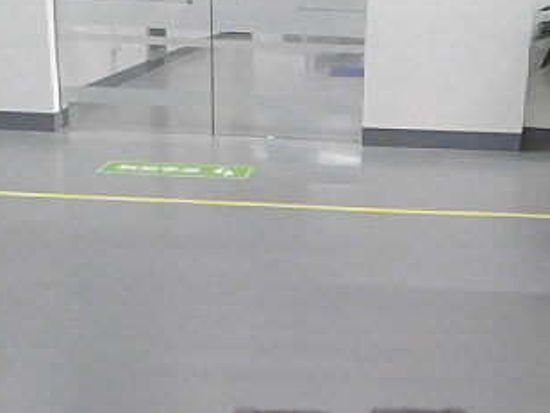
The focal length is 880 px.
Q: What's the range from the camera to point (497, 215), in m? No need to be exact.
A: 3.78 metres.
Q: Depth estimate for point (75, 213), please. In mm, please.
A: 3746 millimetres.
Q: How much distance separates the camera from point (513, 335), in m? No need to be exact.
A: 2.54 metres.
